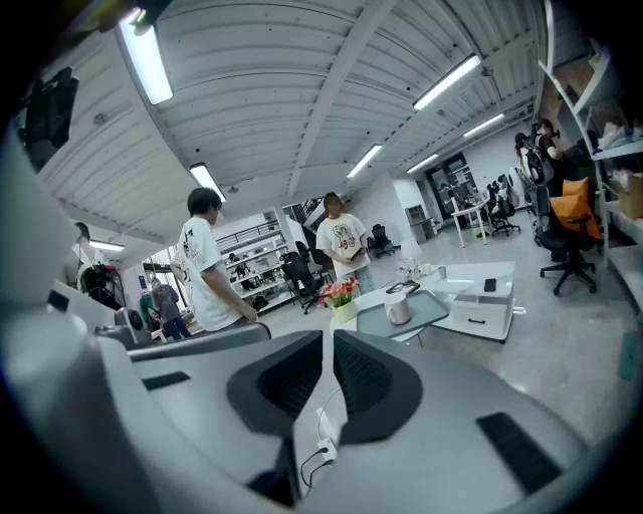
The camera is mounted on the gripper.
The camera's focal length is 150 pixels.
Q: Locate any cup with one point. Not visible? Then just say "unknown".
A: (399, 306)
